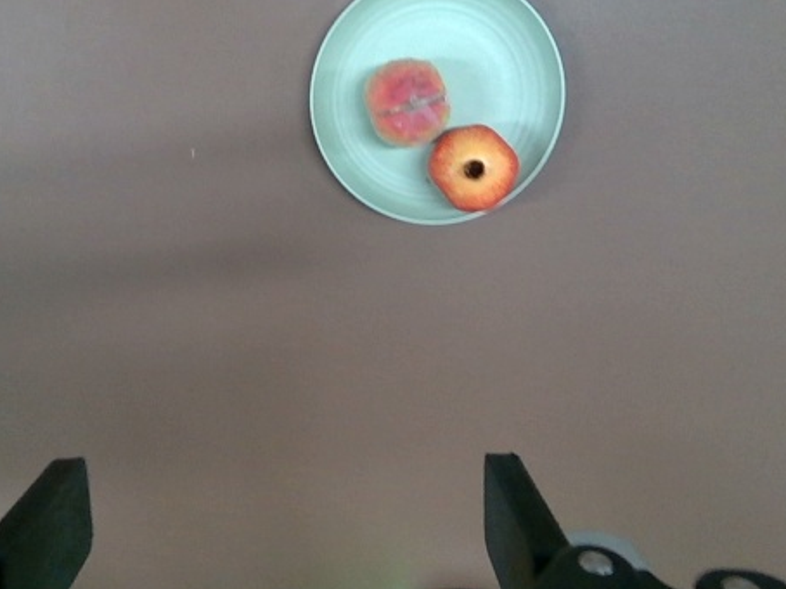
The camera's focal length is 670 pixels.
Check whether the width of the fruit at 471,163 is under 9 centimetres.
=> Yes
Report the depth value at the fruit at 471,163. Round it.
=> 56 centimetres
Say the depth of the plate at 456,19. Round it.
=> 60 centimetres
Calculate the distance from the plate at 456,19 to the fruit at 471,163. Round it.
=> 14 centimetres
